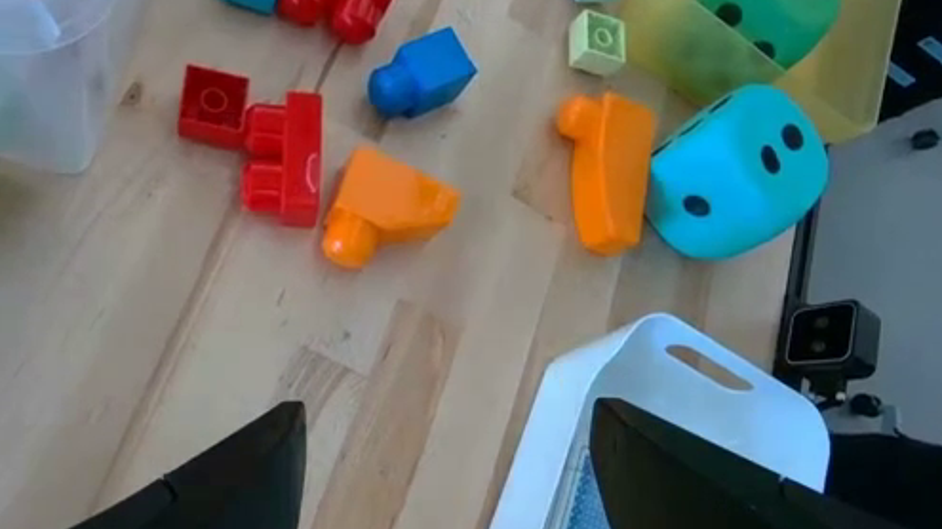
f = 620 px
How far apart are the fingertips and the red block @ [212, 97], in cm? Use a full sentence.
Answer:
The red block @ [212, 97] sits 26.2 cm from the gripper's fingertips.
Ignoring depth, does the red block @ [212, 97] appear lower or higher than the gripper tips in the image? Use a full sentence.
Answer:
In the image, the red block @ [212, 97] appears higher than the gripper tips.
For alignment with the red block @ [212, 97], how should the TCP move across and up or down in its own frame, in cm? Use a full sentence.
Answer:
In the gripper's own frame, pointing the fingers straight at the red block @ [212, 97] calls for a shift of 10.5 cm left and 5.3 cm up.
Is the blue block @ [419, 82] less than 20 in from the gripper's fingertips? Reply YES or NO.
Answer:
YES.
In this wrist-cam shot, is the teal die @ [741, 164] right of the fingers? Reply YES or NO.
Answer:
YES.
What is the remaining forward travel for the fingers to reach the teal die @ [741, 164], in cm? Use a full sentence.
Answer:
The approach depth from the fingertips to the teal die @ [741, 164] is about 26.4 cm.
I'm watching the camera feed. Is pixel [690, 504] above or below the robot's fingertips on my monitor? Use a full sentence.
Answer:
Pixel [690, 504] appears below the robot's fingertips in the photo.
